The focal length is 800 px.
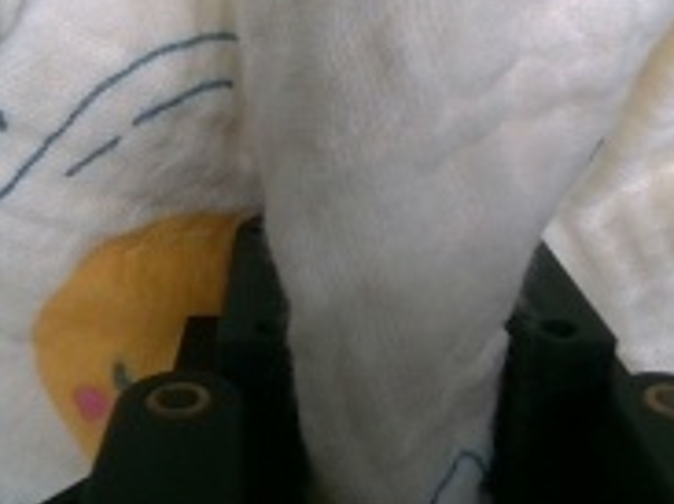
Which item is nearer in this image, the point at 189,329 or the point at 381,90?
the point at 381,90

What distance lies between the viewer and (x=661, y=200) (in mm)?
97

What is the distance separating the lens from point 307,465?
0.264 feet

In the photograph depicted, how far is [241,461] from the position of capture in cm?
6.5

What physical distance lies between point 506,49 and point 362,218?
0.065 ft

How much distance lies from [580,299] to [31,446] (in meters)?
0.063

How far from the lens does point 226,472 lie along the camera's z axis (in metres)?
0.063

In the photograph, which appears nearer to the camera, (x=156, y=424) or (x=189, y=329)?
(x=156, y=424)

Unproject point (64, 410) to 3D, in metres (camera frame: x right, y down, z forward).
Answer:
(-0.031, 0.018, 0.091)

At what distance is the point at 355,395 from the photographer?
7.7cm

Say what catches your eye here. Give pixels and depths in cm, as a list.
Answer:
- cloth (414, 130): 7.1 cm

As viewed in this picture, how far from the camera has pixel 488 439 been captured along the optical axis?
0.081m

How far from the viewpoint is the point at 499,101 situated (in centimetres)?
7.2

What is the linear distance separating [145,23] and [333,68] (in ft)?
0.078

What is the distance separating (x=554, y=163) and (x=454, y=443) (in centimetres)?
2.9

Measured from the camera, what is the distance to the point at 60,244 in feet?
0.291

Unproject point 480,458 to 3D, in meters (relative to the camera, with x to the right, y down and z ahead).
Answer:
(0.014, 0.020, 0.081)
